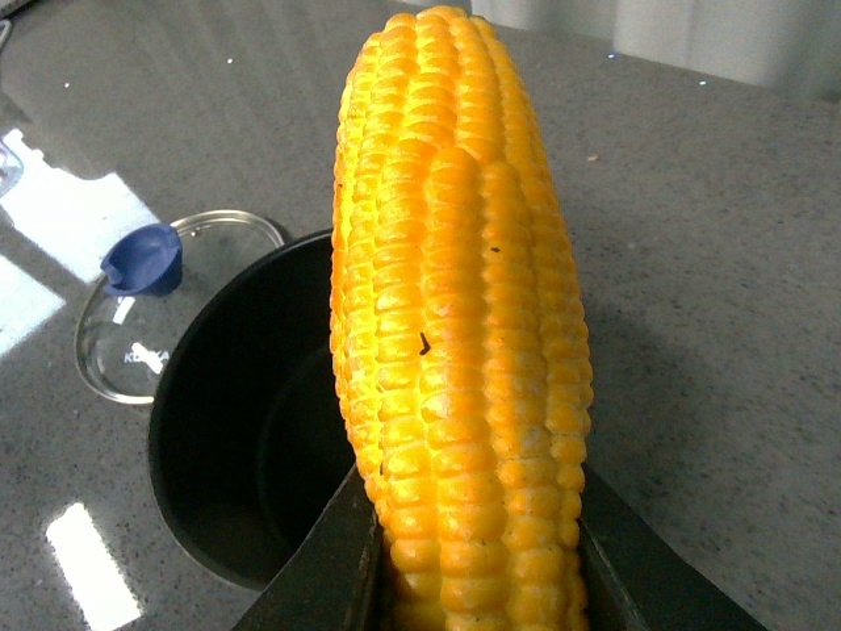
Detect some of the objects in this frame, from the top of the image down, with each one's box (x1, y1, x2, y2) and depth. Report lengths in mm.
1. glass lid: [75, 210, 284, 405]; 331 mm
2. black pot: [150, 231, 353, 589]; 297 mm

